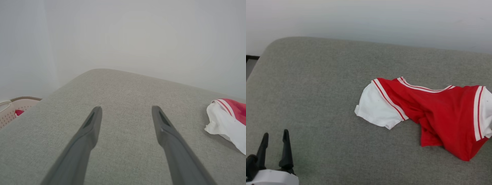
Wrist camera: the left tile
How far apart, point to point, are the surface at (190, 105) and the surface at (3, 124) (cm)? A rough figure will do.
About 75 centimeters
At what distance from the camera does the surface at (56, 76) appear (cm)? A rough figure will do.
About 82 centimeters
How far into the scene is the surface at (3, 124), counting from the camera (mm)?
About 560 millimeters
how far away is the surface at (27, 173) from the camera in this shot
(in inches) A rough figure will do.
About 7 inches
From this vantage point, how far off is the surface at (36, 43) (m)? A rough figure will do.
About 0.62 meters
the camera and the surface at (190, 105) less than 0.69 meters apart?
Yes
